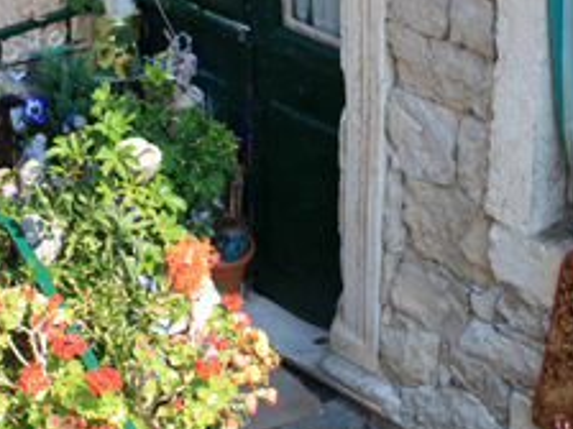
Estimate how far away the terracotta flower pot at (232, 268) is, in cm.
616.0
